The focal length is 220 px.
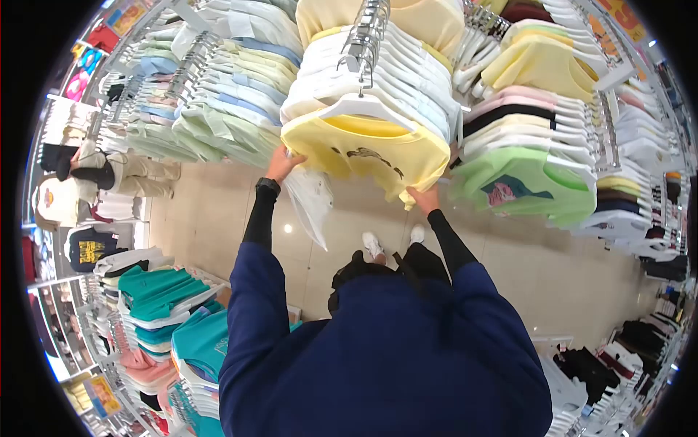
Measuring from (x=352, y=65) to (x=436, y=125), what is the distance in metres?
0.242

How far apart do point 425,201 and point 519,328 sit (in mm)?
381

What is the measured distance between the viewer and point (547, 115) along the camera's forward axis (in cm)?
35.0

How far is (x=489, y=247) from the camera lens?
1417mm

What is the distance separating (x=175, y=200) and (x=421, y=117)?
252.9 cm

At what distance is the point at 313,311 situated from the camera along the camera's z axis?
155.0 centimetres

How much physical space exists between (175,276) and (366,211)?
1355 millimetres

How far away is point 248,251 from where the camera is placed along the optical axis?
40.2 cm

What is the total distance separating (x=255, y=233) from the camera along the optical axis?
434mm

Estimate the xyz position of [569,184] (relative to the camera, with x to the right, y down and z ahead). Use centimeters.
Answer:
(56.9, -11.7, 41.8)

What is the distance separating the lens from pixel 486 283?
406mm

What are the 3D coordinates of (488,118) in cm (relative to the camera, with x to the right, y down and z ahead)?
(33.6, -29.6, 49.1)

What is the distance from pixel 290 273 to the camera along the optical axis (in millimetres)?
1585

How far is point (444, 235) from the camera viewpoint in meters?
0.531

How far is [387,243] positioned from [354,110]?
3.824ft

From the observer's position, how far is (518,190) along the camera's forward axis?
60.0 cm

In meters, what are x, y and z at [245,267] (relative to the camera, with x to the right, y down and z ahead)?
(-0.230, 0.078, 0.377)

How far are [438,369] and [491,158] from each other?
47.5cm
